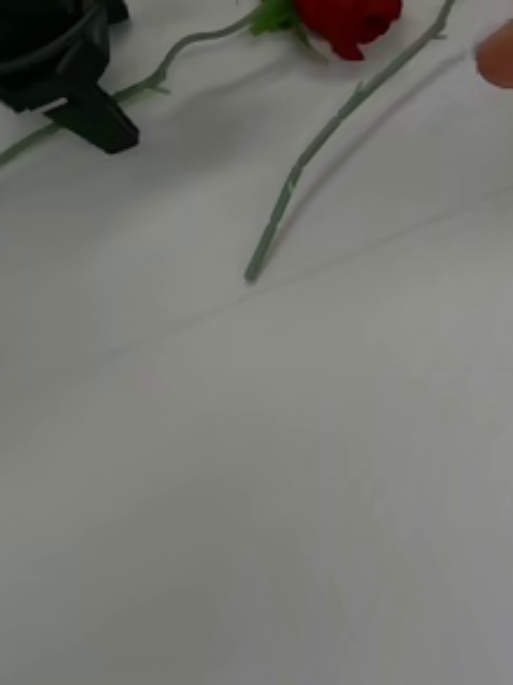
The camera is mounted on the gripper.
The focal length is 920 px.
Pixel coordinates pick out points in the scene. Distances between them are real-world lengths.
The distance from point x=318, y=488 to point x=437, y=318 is 9.7 centimeters.
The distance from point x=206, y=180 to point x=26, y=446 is 16.3 centimeters.
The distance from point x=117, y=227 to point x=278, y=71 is 12.5 centimeters.
